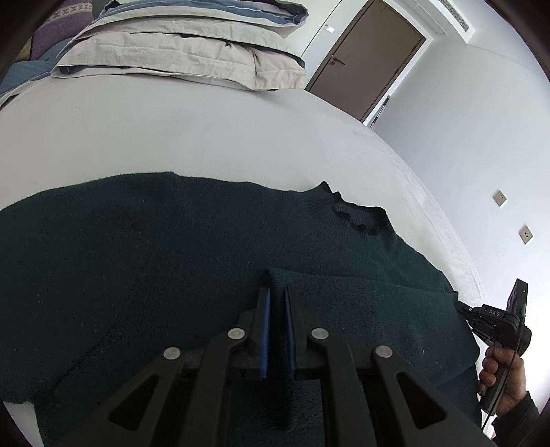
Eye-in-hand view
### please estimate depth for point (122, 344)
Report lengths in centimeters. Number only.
6.9

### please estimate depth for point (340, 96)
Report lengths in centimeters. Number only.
208.0

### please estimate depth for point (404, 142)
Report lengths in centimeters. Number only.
170.9

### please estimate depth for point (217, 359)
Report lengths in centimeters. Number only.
6.2

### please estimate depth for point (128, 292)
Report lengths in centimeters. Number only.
8.6

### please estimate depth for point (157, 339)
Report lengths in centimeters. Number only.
8.2

